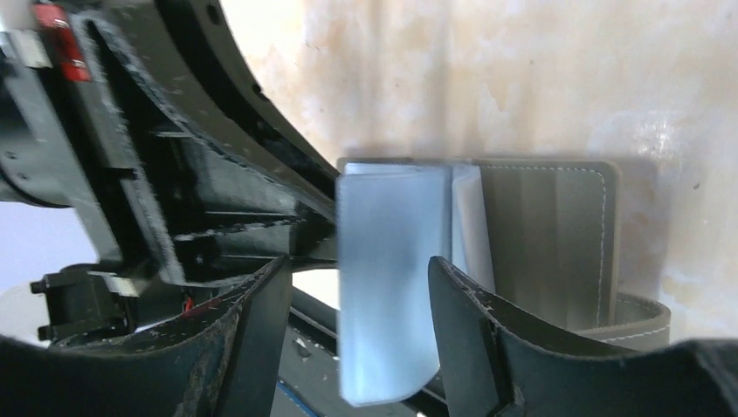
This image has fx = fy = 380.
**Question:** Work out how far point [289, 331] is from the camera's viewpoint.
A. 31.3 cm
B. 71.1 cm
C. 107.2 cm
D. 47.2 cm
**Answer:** A.

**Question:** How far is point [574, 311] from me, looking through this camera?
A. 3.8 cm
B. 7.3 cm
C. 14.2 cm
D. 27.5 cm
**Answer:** C.

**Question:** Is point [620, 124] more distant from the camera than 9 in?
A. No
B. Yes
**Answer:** A.

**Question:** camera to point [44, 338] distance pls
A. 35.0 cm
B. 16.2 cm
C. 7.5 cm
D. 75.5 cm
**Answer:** A.

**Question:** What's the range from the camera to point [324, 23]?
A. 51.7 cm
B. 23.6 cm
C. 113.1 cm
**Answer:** B.

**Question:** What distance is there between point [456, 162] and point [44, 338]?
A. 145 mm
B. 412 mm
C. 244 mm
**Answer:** B.

